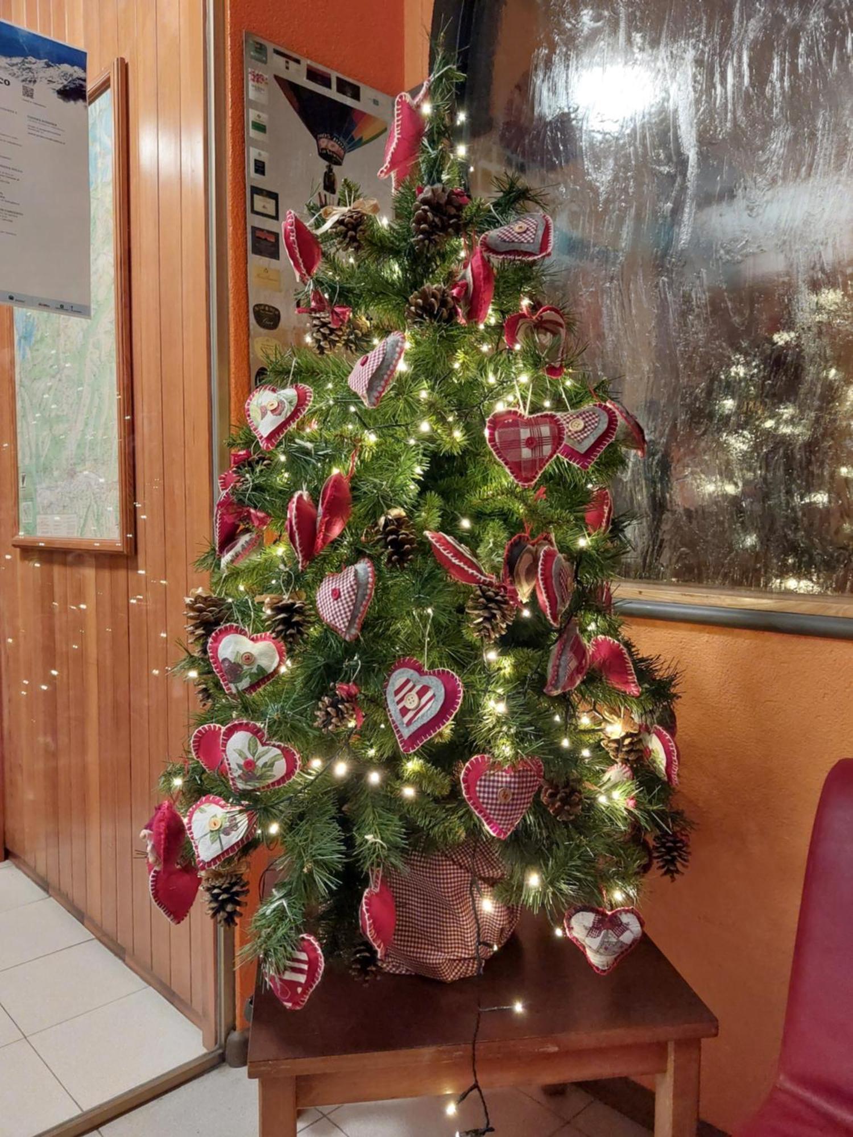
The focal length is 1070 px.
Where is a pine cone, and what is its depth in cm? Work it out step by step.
Pixel: (205, 616)
Edge pixels: (198, 652), (209, 592)
Apparent size = sqrt((209 - 198)^2 + (652 - 592)^2) = 61 px
Actual size: about 7.0 cm
Distance from the camera = focal length * actual size / apparent size = 1070 * 7.0 / 61 = 122.8 cm
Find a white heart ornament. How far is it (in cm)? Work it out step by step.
Pixel: (217, 829)
Edge pixels: (195, 859), (237, 806)
Apparent size = sqrt((237 - 195)^2 + (859 - 806)^2) = 68 px
Actual size: about 7.2 cm
Distance from the camera = focal length * actual size / apparent size = 1070 * 7.2 / 68 = 113.3 cm
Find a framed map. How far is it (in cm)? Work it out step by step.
Pixel: (82, 369)
Edge pixels: (65, 547), (119, 59)
Apparent size = sqrt((119 - 65)^2 + (547 - 59)^2) = 491 px
Actual size: about 78.4 cm
Distance from the camera = focal length * actual size / apparent size = 1070 * 78.4 / 491 = 170.9 cm
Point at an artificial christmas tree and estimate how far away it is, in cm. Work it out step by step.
Pixel: (429, 598)
Edge pixels: (429, 973), (435, 66)
Apparent size = sqrt((435 - 429)^2 + (973 - 66)^2) = 907 px
Actual size: about 99.8 cm
Distance from the camera = focal length * actual size / apparent size = 1070 * 99.8 / 907 = 117.7 cm
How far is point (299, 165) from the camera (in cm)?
175.1
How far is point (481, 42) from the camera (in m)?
1.76
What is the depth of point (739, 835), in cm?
144.3
